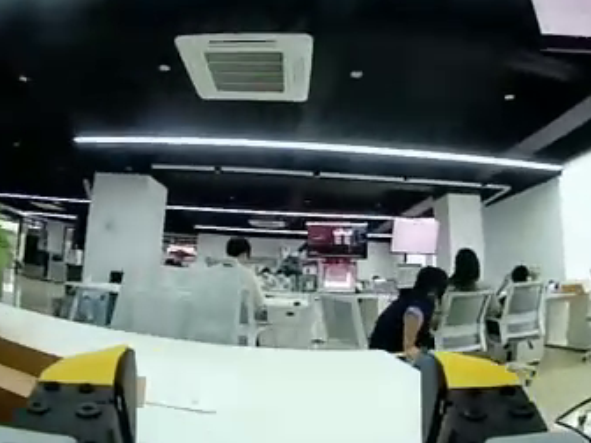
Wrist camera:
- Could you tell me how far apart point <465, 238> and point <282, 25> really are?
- It's about 14.0 feet.
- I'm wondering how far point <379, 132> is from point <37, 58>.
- Around 11.2 feet.
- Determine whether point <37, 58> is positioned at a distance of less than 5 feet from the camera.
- no
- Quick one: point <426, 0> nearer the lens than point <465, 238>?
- yes
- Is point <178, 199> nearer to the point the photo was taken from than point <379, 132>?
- no
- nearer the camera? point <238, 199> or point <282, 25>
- Closer: point <282, 25>
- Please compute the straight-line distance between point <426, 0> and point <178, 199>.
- Roughly 13.0 feet in a straight line.
